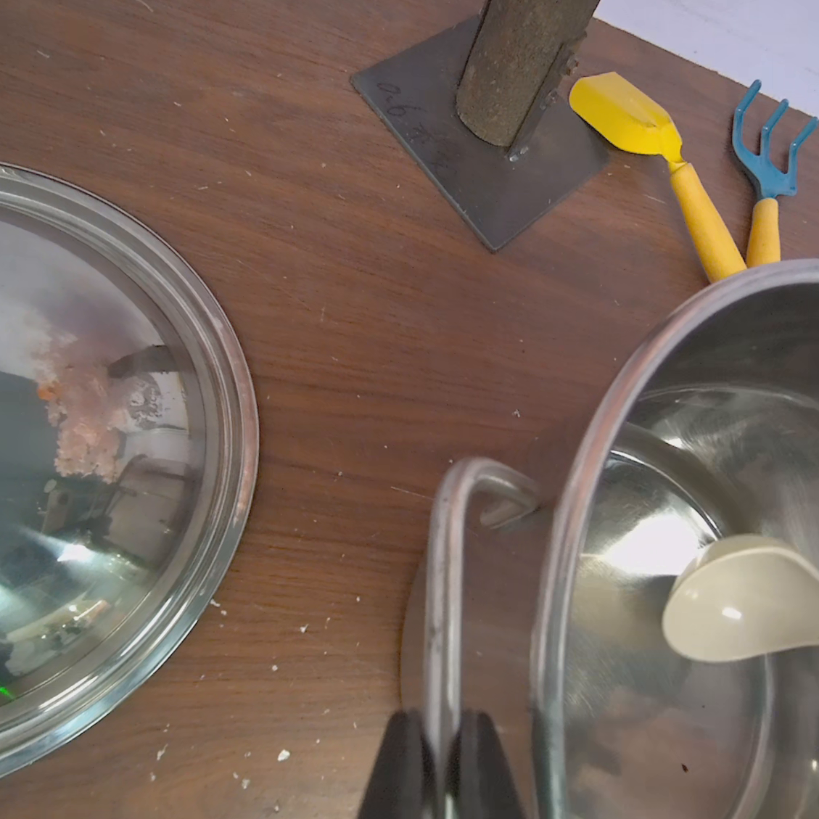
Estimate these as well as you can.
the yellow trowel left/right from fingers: 140 mm right.
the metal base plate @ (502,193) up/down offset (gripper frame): 72 mm up.
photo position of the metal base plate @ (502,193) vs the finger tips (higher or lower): Higher.
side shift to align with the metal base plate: 50 mm right.
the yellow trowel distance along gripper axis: 404 mm.
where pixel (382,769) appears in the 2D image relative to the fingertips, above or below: Below.
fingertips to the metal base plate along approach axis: 346 mm.
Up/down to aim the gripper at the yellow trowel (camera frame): Up.
